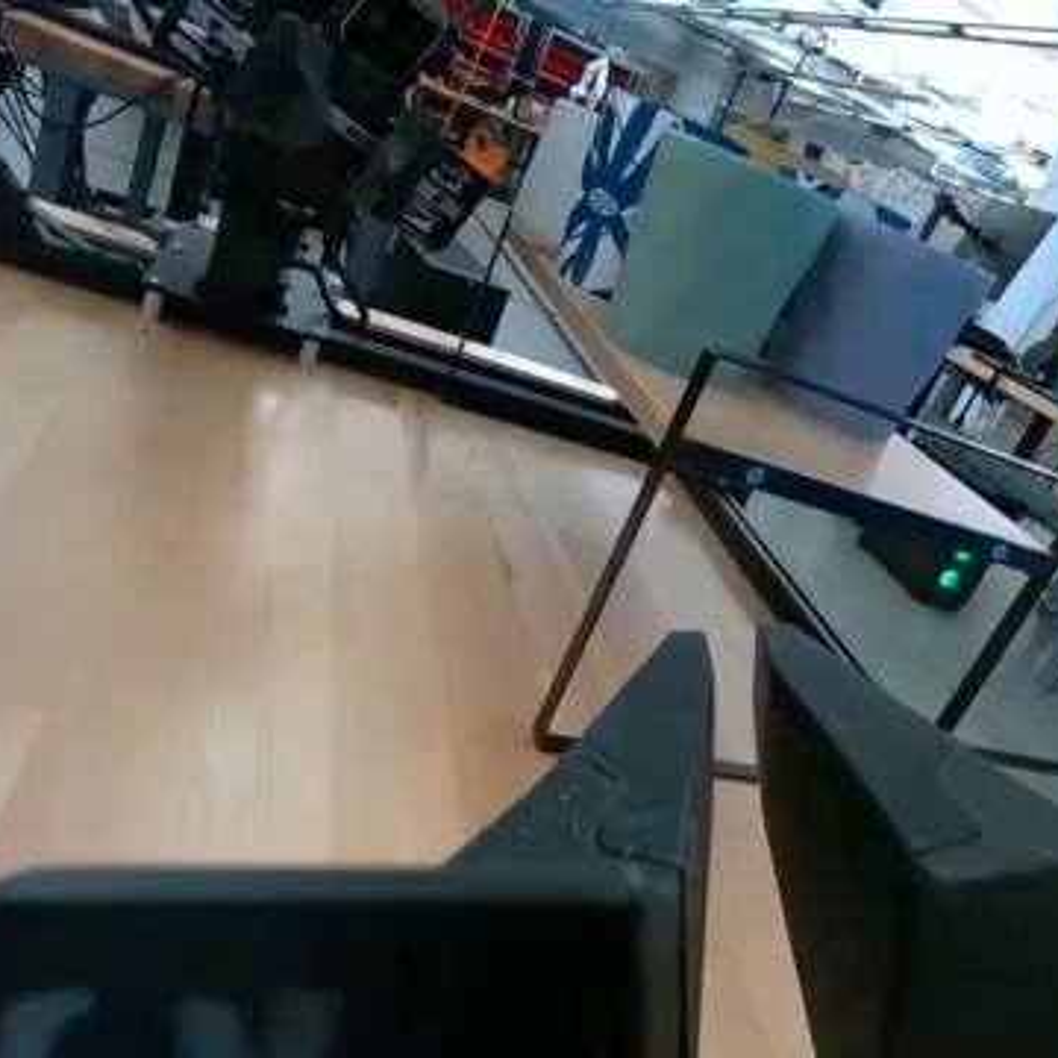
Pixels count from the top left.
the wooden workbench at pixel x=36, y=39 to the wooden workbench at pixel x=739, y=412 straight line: 68.5 in
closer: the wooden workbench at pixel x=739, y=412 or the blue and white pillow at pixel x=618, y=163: The wooden workbench
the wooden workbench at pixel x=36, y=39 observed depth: 62.7 in
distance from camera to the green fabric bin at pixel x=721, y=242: 16.5 in
